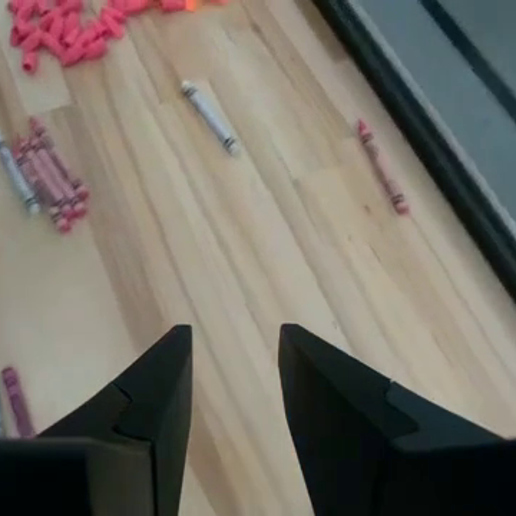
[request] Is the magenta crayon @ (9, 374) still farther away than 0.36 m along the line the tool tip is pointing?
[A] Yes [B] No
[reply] [B]
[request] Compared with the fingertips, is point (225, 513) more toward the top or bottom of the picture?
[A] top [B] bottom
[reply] [B]
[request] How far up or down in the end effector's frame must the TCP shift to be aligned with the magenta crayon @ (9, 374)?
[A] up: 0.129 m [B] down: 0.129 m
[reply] [B]
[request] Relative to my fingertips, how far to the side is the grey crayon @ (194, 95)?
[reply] left: 0.012 m
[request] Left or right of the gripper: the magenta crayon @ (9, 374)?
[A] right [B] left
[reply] [B]
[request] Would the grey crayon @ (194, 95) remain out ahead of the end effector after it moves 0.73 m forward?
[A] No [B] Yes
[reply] [A]
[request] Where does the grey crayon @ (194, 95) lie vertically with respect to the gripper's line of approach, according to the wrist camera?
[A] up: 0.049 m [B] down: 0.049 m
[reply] [A]
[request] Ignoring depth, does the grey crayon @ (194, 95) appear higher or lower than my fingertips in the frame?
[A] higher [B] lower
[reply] [A]
